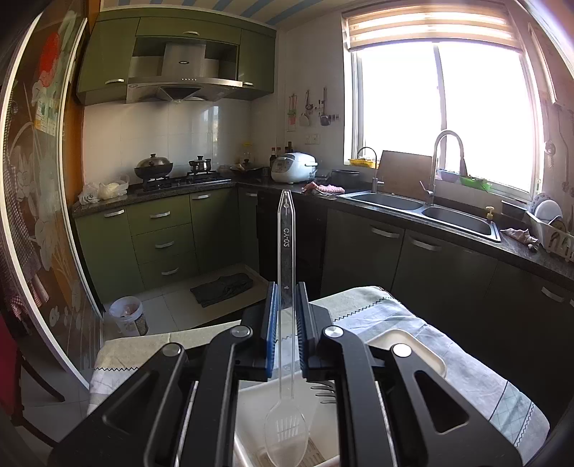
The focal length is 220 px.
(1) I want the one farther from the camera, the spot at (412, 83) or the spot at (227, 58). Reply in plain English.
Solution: The spot at (227, 58) is the more distant one.
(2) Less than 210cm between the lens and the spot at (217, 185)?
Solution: yep
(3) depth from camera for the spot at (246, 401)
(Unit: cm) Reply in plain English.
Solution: About 10.0cm from the camera.
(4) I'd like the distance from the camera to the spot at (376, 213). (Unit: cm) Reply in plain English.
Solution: 83.3cm, roughly.
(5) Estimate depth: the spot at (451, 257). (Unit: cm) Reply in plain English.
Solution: 61.9cm or so.
